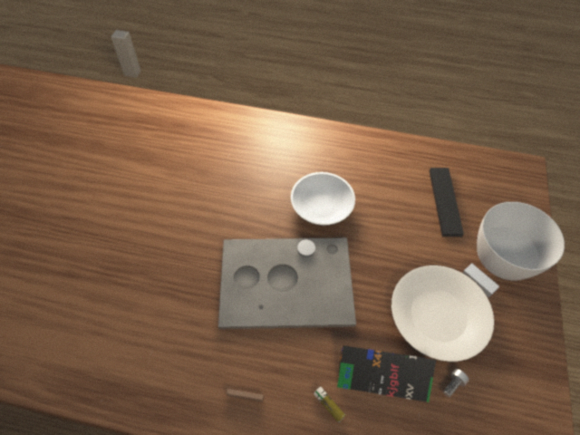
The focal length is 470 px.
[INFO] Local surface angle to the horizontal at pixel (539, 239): 74°
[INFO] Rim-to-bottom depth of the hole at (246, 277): 0.3in
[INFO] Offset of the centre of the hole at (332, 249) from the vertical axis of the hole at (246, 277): 5.9in
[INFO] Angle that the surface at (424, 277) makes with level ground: 30°
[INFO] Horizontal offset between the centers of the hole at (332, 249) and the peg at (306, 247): 1.7in
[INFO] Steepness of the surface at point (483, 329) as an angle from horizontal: 30°
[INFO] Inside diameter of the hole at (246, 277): 1.7in
